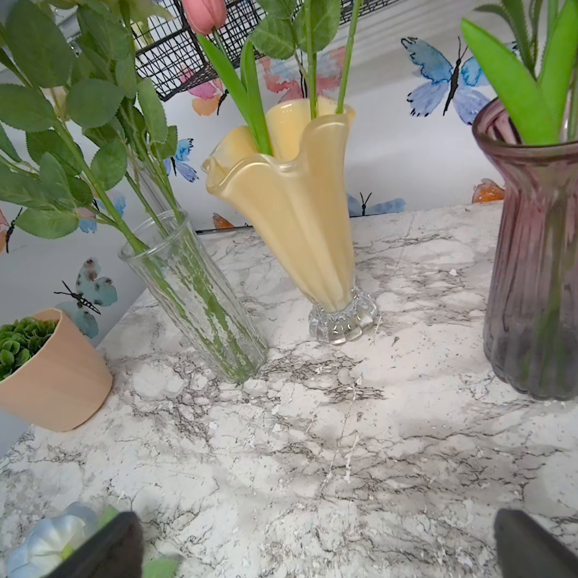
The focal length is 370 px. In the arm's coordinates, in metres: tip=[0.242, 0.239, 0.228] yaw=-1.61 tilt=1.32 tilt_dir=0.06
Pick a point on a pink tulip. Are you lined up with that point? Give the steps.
Pink tulip: at (203, 25)
Where the gripper would land if lowered straight down: below the picture
Error right in the picture ≈ -0.070 m
Error up in the picture ≈ 0.382 m
Picture right, in the arm's axes = (cos(yaw), sin(yaw)) = (cos(-1.61), sin(-1.61)) = (-0.039, -0.999)
Picture up, in the arm's axes = (-sin(yaw), cos(yaw)) = (0.999, -0.039)
Move = error right × picture right + error up × picture up = -0.070 × (-0.039, -0.999) + 0.382 × (0.999, -0.039) = (0.384, 0.055) m
New position = tip + move = (0.242, 0.239) + (0.384, 0.055) = (0.626, 0.294) m
Length of the move = √(0.384² + 0.055²) = 0.388 m
Lined up (within 0.02 m)? 0.388 ≥ 0.02, so no
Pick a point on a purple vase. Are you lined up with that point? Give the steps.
Purple vase: at (553, 311)
Where the gripper would land if lowered straight down: below the picture
Error right in the picture ≈ 0.139 m
Error up in the picture ≈ 0.168 m
Picture right, in the arm's axes = (cos(yaw), sin(yaw)) = (cos(-1.61), sin(-1.61)) = (-0.039, -0.999)
Picture up, in the arm's axes = (-sin(yaw), cos(yaw)) = (0.999, -0.039)
Move = error right × picture right + error up × picture up = 0.139 × (-0.039, -0.999) + 0.168 × (0.999, -0.039) = (0.162, -0.145) m
New position = tip + move = (0.242, 0.239) + (0.162, -0.145) = (0.404, 0.094) m
Length of the move = √(0.162² + (-0.145)²) = 0.217 m
Lined up (within 0.02 m)? 0.217 ≥ 0.02, so no
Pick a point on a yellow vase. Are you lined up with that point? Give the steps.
Yellow vase: at (287, 192)
Where the gripper would land if lowered straight down: below the picture
Error right in the picture ≈ -0.028 m
Error up in the picture ≈ 0.258 m
Picture right, in the arm's axes = (cos(yaw), sin(yaw)) = (cos(-1.61), sin(-1.61)) = (-0.039, -0.999)
Picture up, in the arm's axes = (-sin(yaw), cos(yaw)) = (0.999, -0.039)
Move = error right × picture right + error up × picture up = -0.028 × (-0.039, -0.999) + 0.258 × (0.999, -0.039) = (0.259, 0.018) m
New position = tip + move = (0.242, 0.239) + (0.259, 0.018) = (0.501, 0.257) m
Length of the move = √(0.259² + 0.018²) = 0.260 m
Lined up (within 0.02 m)? 0.260 ≥ 0.02, so no
